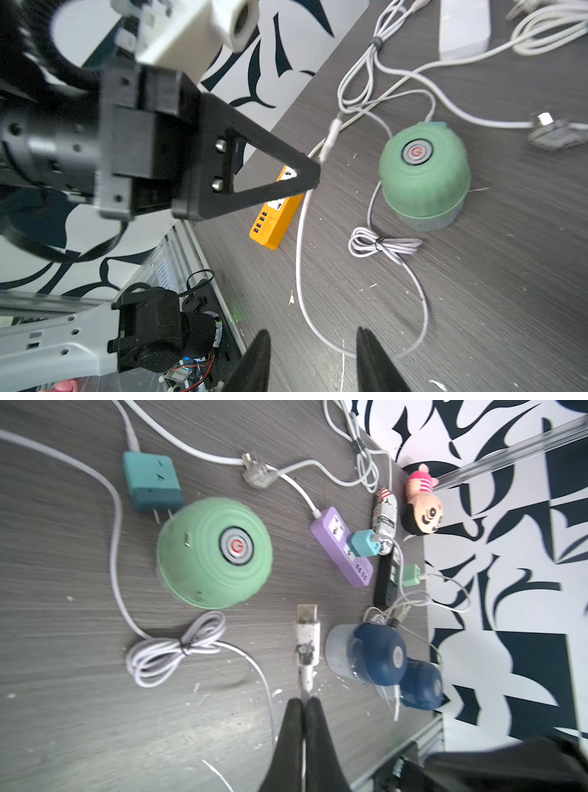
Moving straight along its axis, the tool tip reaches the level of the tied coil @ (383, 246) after 182 mm.
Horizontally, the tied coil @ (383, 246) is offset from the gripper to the right.
